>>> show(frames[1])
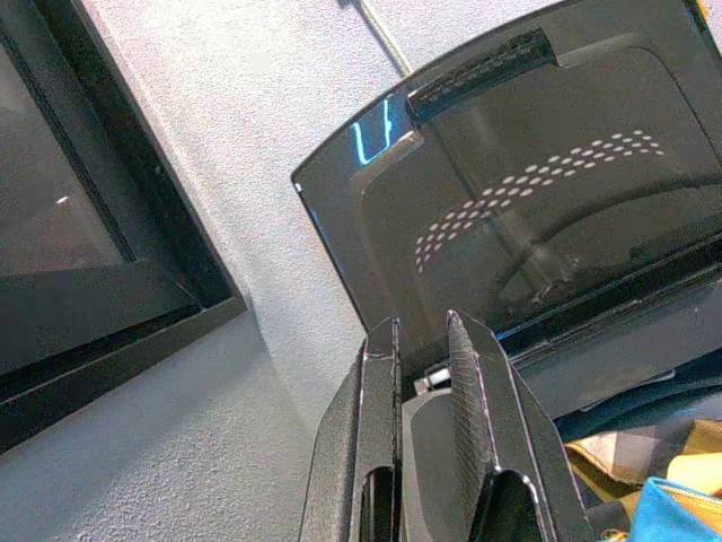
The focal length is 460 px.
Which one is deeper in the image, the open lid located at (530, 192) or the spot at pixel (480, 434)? the open lid located at (530, 192)
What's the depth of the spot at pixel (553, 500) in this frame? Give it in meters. approx. 0.063 meters
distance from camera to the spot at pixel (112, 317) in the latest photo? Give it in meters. approx. 0.426 meters
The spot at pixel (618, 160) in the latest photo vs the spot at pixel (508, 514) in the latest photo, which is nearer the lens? the spot at pixel (508, 514) in the latest photo
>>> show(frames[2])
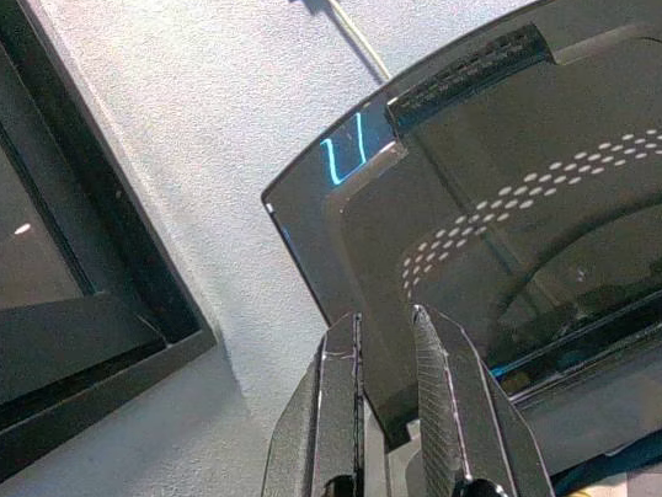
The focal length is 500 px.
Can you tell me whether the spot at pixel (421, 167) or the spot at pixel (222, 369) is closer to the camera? the spot at pixel (421, 167)
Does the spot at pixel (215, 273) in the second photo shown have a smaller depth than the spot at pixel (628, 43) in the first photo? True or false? false
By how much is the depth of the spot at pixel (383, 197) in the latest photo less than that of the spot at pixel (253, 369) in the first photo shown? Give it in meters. 0.130 meters
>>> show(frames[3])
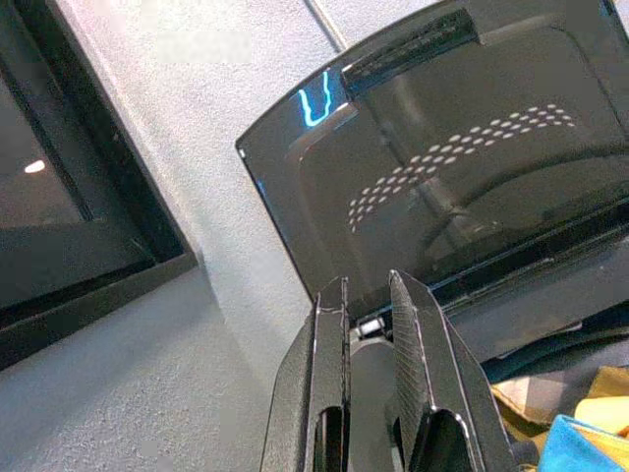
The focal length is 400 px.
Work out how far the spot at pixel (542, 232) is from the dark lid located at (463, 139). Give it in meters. approx. 0.142 meters
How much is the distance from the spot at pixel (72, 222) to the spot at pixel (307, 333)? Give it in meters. approx. 0.458 meters
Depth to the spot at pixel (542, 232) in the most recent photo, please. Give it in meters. approx. 0.457 meters
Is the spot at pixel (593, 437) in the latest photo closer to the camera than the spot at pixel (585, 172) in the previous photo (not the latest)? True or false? true
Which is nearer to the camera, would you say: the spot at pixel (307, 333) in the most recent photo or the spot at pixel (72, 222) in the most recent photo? the spot at pixel (307, 333) in the most recent photo
